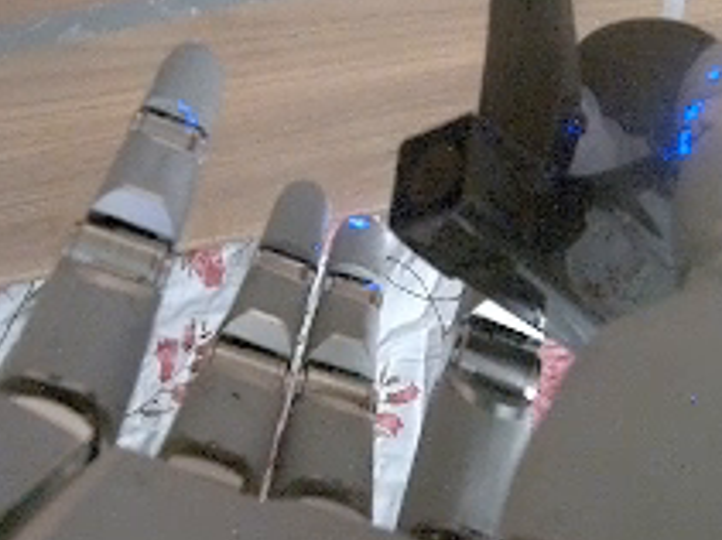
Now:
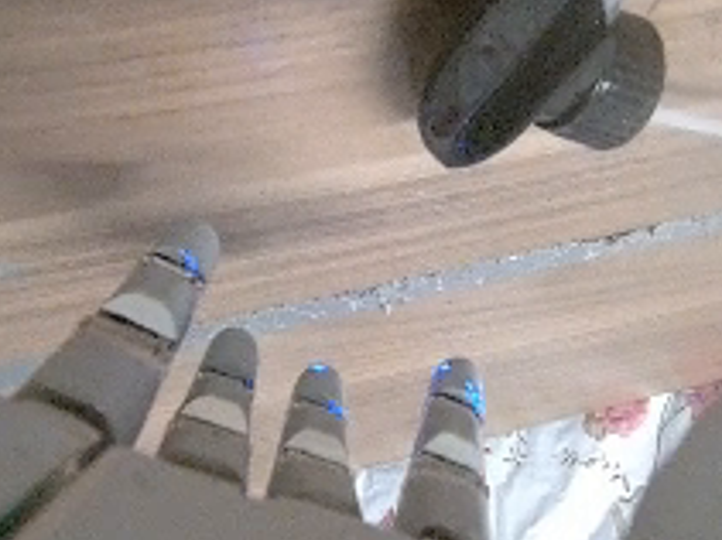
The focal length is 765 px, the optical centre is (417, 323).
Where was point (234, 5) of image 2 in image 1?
out of view
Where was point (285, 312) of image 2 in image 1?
out of view
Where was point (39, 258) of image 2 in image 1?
out of view
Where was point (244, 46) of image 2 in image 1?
out of view
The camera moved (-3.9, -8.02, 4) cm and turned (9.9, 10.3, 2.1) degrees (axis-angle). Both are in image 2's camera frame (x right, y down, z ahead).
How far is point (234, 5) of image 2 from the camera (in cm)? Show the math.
Same point in image 1: out of view, so can't triangulate
Depth by eye ≈ 16.4 cm
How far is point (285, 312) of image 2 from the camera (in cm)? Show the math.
Same point in image 1: out of view, so can't triangulate
Depth by eye ≈ 29.4 cm
